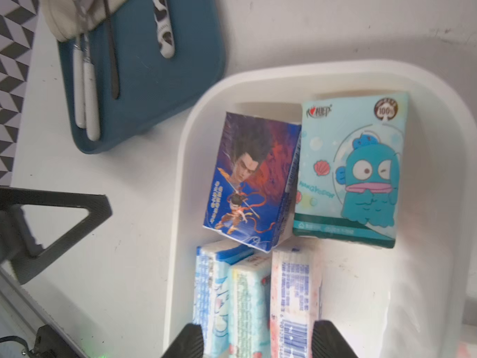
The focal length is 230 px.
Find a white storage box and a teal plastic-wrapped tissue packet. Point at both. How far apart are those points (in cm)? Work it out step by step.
White storage box: pixel (393, 293), depth ≈ 16.2 cm
Teal plastic-wrapped tissue packet: pixel (251, 271), depth ≈ 14.8 cm
Gap in the image plane ≈ 10.1 cm
Depth gap = 16.2 - 14.8 = 1.4 cm
Distance = √(gap in the image plane² + depth gap²) = √(10.1² + 1.4²) = 10.2 cm
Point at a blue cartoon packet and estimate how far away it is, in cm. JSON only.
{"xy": [351, 128], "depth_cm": 12.1}
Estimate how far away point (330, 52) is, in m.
0.177
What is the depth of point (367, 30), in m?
0.167
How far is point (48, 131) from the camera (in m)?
0.343
